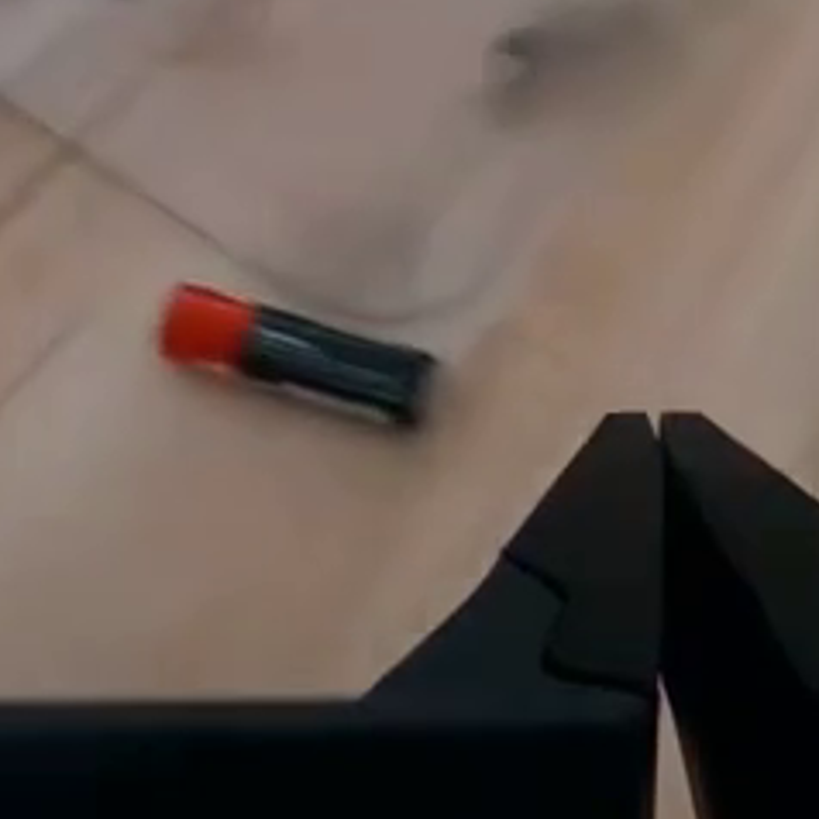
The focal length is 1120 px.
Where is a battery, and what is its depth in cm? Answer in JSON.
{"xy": [228, 332], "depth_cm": 19.9}
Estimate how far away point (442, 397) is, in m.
0.208
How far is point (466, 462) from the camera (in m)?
0.202
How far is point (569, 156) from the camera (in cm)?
24.3
